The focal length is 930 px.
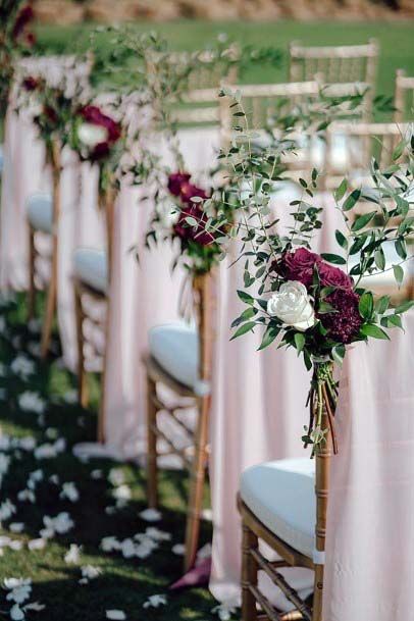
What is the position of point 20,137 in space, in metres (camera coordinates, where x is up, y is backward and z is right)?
(0.95, -5.09, -1.02)

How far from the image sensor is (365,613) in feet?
6.37

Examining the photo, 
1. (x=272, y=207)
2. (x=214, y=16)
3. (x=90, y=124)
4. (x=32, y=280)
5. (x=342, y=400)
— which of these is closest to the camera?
(x=342, y=400)

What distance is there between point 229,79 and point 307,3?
13.0m

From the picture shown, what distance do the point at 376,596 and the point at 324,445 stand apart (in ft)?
1.21

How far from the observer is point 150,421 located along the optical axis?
307cm

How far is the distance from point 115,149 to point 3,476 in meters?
1.22

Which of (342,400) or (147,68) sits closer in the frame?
(342,400)

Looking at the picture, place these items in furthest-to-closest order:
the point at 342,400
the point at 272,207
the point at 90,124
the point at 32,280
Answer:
the point at 32,280
the point at 90,124
the point at 272,207
the point at 342,400

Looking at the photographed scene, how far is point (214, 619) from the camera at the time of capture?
2.52 meters

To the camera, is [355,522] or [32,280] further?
[32,280]

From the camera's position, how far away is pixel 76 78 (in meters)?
3.46

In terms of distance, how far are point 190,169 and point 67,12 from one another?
12.8 meters

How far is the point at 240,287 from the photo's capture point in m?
2.45

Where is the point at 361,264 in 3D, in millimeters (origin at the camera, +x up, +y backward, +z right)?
(85, -1722, 285)

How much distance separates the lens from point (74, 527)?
2984 millimetres

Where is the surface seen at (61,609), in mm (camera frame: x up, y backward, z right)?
(-816, -2549, -397)

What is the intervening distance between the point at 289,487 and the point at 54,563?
96 cm

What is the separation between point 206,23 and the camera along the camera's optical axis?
15.9m

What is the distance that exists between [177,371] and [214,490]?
1.29 feet

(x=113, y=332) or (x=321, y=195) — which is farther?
(x=113, y=332)

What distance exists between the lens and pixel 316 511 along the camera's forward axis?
75.4 inches

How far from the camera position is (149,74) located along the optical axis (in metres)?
2.81
